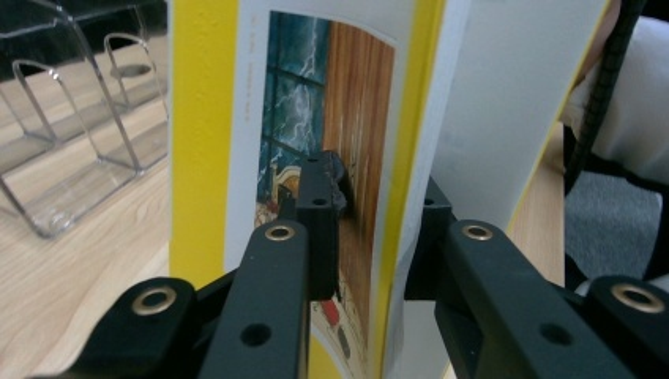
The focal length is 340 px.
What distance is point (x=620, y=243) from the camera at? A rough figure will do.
1.08 metres.

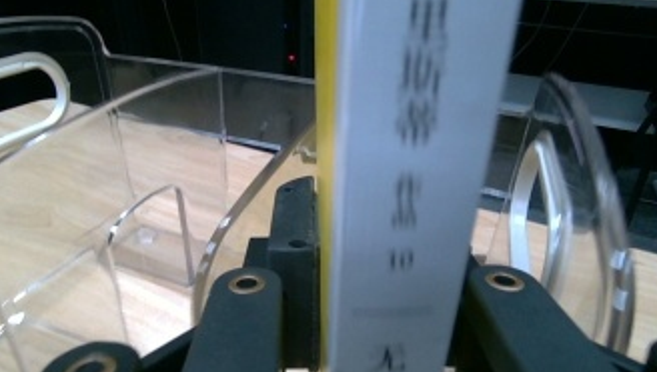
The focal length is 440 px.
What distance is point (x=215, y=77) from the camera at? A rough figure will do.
0.22 metres.

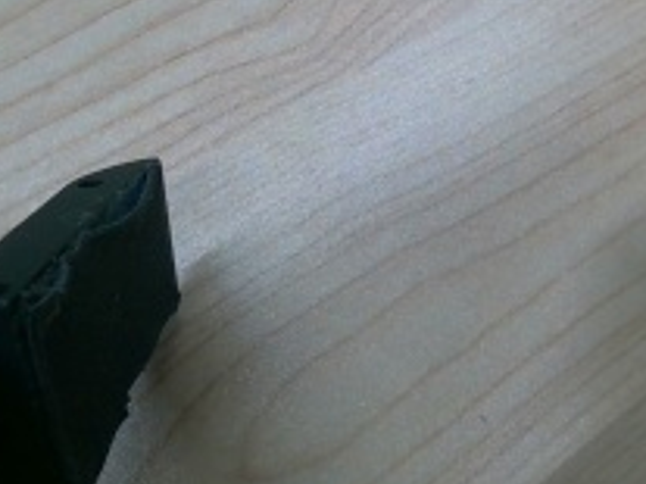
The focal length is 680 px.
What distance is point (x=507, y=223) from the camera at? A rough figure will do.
0.10 metres.

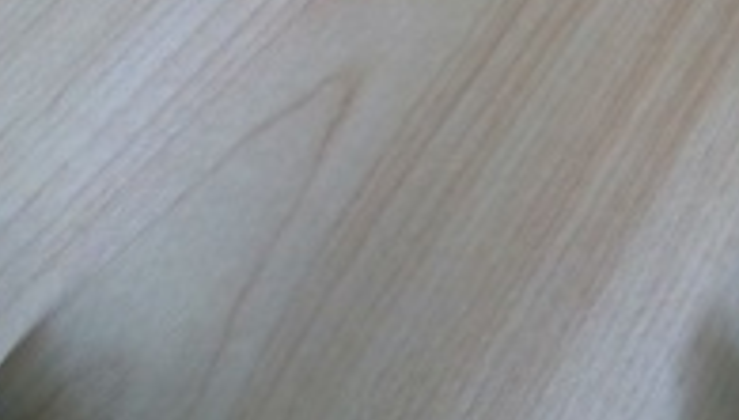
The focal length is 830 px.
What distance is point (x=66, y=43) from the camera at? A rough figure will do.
0.11 metres.

